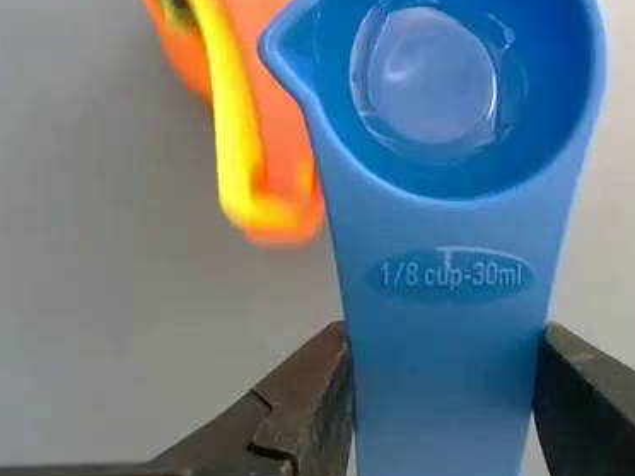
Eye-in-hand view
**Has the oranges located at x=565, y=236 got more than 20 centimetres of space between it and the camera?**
I don't see the oranges anywhere in the frame.

**Locate a blue measuring cup with one point.**
x=441, y=176

